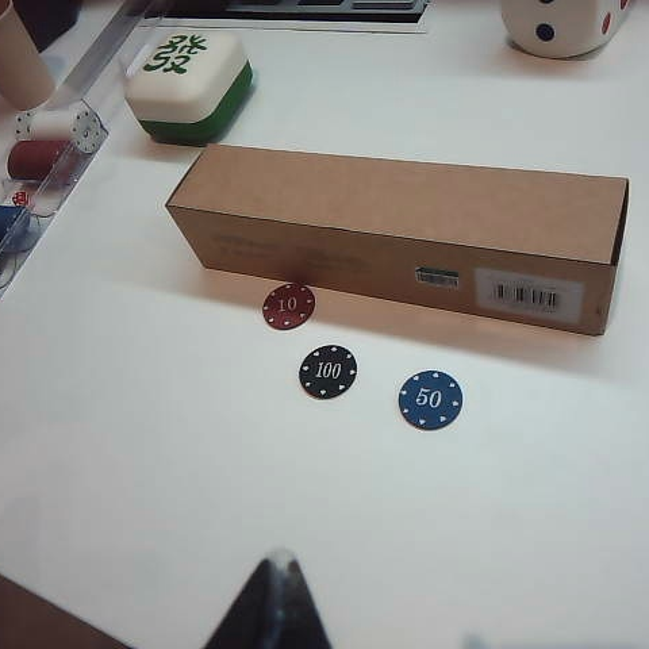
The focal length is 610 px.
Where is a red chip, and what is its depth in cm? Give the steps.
Pixel: (288, 304)
Edge pixels: (267, 321), (312, 291)
Size in pixels = sqrt((312 - 267)^2 + (321 - 291)^2) = 54 px
Physical size: about 3.9 cm
Distance from the camera = focal length * physical size / size in pixels = 610 * 3.9 / 54 = 44.1 cm
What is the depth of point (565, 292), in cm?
34.7
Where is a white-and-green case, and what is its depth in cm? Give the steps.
Pixel: (187, 80)
Edge pixels: (125, 88), (249, 88)
Size in pixels = 249 - 125 = 124 px
Physical size: about 11.0 cm
Distance from the camera = focal length * physical size / size in pixels = 610 * 11.0 / 124 = 54.1 cm
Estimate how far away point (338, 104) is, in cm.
55.1
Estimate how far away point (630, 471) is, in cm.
32.4
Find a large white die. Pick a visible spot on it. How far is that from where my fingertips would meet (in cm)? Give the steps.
Where the fingertips would meet: at (278, 562), depth: about 9.6 cm
Large white die: at (559, 20), depth: about 48.5 cm
Ahead = object depth - fingertip depth = 48.5 - 9.6 = 38.9 cm
Right of the fingertips: about 18.4 cm
Down from the fingertips: about -27.4 cm
Total distance = sqrt(ahead^2 + right^2 + down^2) = sqrt(38.9^2 + 18.4^2 + (-27.4)^2) = 51.0 cm
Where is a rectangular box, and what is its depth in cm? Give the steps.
Pixel: (398, 231)
Edge pixels: (176, 187), (618, 258)
Size in pixels = sqrt((618 - 176)^2 + (258 - 187)^2) = 448 px
Physical size: about 29.0 cm
Distance from the camera = focal length * physical size / size in pixels = 610 * 29.0 / 448 = 39.5 cm
